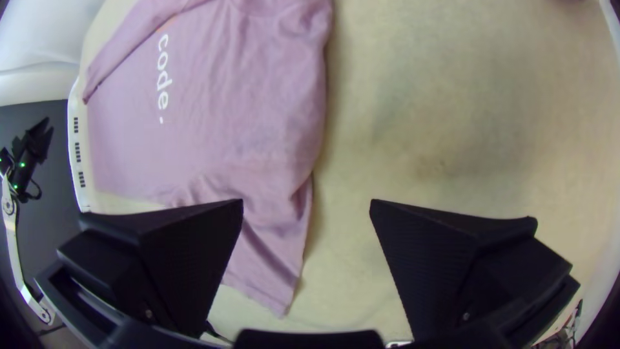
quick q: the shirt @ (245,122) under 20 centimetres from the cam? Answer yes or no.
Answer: Yes.
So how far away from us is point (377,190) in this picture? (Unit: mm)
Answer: 139 millimetres.
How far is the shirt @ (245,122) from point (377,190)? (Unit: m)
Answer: 0.11 metres.
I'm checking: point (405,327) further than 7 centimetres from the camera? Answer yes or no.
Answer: Yes.
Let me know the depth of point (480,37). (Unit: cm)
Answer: 10 centimetres.
